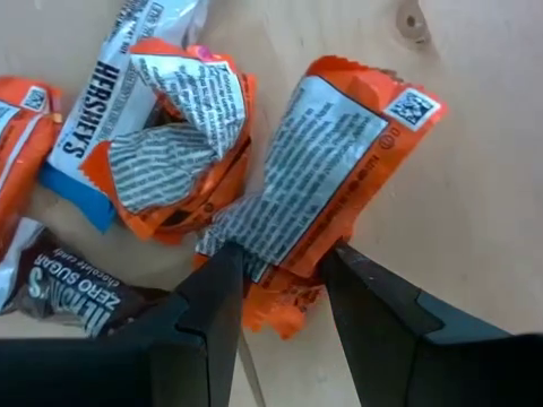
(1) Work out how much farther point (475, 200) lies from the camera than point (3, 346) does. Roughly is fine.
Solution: around 7 centimeters
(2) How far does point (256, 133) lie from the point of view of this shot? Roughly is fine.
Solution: around 12 centimeters
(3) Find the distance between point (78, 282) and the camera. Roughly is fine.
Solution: around 10 centimeters
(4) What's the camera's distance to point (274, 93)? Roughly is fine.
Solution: around 11 centimeters
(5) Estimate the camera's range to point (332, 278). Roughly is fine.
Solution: around 10 centimeters
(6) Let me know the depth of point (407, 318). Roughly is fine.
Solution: around 6 centimeters
